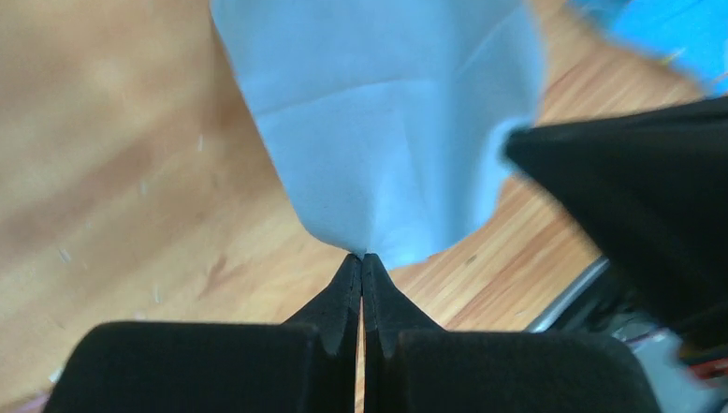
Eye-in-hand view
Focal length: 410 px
How far from the camera would you say pixel (141, 121) is?
Options: 144cm | 69cm | 16cm | 33cm
16cm
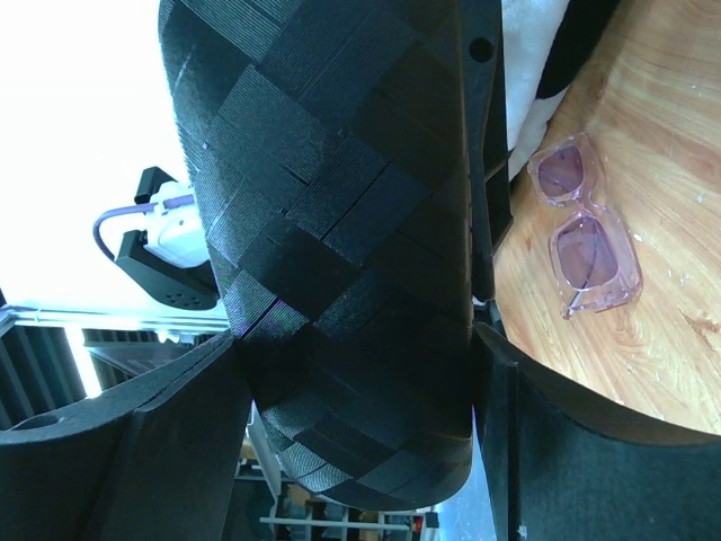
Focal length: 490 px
How far from the camera would you say pixel (513, 450) is?
Options: 15cm | 9cm
9cm
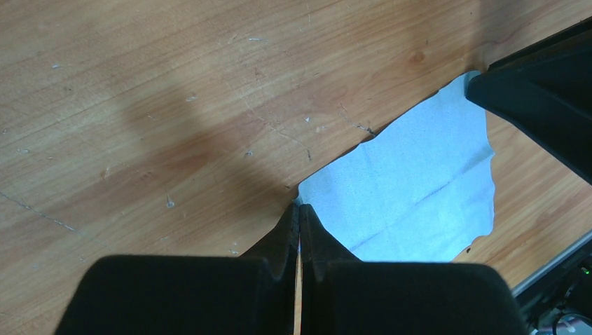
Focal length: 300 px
How far from the camera would you say pixel (150, 242) is?
Options: 19cm | 13cm
13cm
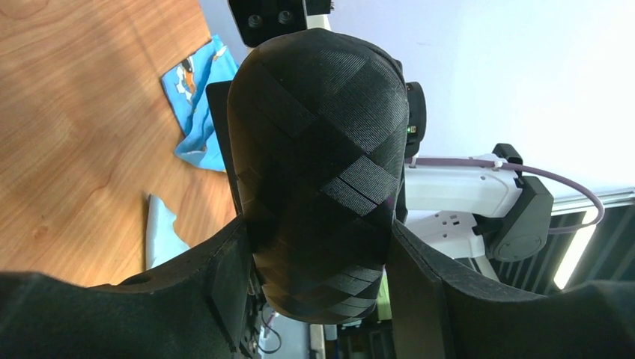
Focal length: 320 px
How far from the camera would you say pixel (566, 247) is?
Options: 582cm | 185cm | 397cm | 271cm
271cm
